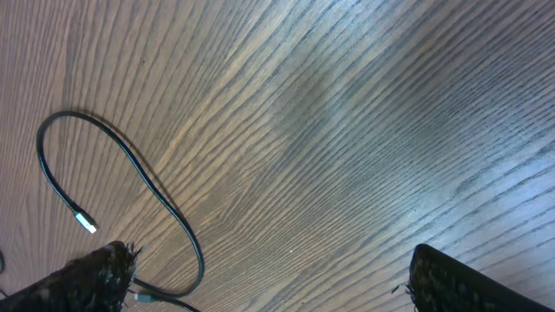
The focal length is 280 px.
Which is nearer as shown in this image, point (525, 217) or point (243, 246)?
point (525, 217)

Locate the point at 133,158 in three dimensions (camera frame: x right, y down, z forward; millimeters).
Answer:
(-134, 3, 266)

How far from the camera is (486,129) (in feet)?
0.527

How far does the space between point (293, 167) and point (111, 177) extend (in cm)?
20.1

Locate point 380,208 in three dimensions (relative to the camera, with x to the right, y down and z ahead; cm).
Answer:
(7.7, 3.9, 20.4)

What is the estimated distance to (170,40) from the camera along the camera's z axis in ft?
0.667

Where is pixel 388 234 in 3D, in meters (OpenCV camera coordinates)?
(0.085, 0.060, 0.211)

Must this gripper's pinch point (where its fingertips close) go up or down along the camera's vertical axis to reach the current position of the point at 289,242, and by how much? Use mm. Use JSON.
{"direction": "down", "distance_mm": 42}

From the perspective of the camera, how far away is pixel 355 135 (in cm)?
18.8

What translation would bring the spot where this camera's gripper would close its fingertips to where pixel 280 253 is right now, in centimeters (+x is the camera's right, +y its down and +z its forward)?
(0.5, 5.5, 16.2)

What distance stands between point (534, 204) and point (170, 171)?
0.270 metres

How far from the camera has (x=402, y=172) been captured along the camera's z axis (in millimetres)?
188

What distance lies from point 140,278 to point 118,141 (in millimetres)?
199

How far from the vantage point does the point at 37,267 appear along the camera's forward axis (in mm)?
452

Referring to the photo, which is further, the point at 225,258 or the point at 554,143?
the point at 225,258

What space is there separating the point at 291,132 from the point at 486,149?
120 mm

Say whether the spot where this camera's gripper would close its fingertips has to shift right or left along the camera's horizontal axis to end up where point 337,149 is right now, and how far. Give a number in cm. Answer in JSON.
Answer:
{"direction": "right", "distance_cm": 4.4}

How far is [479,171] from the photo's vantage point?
6.75 inches

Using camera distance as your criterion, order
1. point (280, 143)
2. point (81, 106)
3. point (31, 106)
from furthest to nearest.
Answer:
point (31, 106)
point (81, 106)
point (280, 143)

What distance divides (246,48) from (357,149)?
0.332 feet

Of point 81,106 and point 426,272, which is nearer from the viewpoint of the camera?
point 426,272

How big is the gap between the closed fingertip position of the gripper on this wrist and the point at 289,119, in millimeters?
120

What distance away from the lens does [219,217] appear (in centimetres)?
26.3

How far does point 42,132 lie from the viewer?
0.298 metres

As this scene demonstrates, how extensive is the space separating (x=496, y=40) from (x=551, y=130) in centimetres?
5.9

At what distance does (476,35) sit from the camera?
0.144 metres

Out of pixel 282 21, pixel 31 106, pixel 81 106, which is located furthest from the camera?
pixel 31 106
